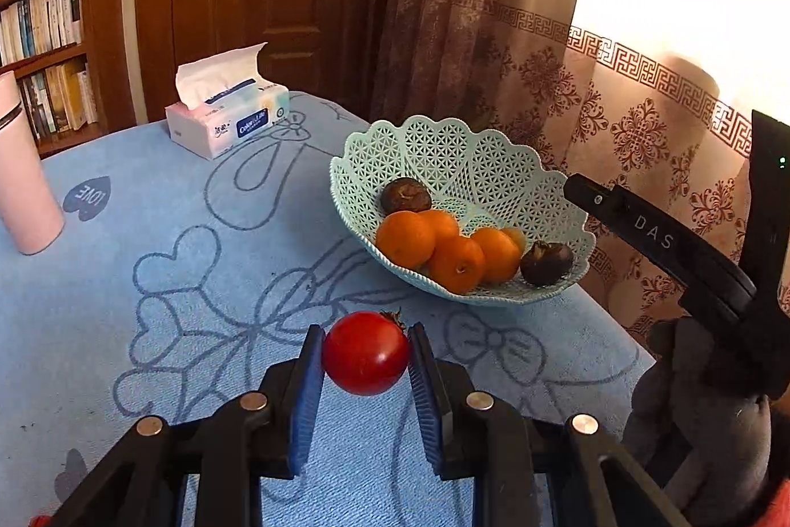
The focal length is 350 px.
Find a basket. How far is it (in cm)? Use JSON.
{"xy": [488, 180], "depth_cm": 33.3}
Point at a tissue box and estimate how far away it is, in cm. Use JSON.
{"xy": [237, 114], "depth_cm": 34.6}
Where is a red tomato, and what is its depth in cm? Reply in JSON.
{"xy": [364, 351], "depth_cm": 10.3}
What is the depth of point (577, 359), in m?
0.212
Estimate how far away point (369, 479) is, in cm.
15.3
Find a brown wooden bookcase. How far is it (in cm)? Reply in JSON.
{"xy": [101, 44], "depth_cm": 64.1}
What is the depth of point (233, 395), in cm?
17.7
